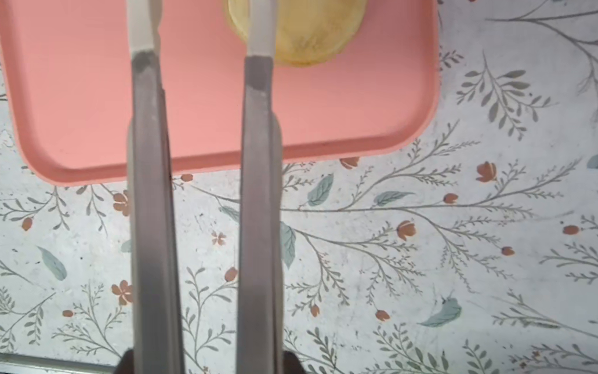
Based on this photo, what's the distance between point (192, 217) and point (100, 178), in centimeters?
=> Somewhere around 6.6 cm.
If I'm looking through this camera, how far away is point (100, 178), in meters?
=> The camera is 0.237 m from point (100, 178).
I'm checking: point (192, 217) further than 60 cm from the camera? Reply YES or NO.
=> NO
